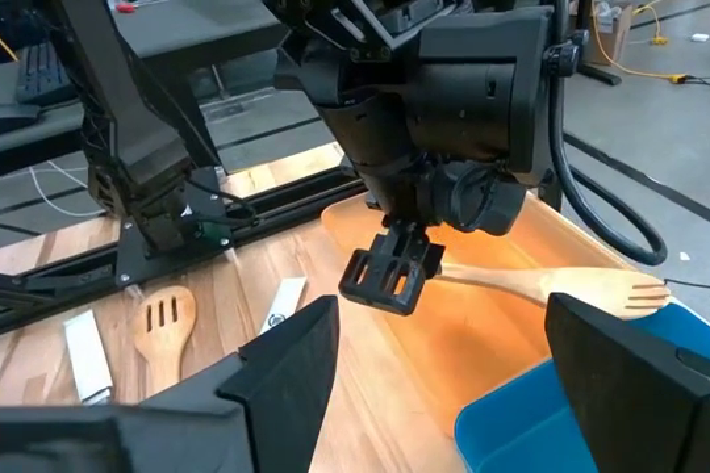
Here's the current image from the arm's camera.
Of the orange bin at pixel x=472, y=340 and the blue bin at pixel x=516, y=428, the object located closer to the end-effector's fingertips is the blue bin.
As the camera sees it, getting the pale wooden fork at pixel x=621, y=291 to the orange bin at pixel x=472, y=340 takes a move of 10 cm left, 5 cm down and 6 cm forward.
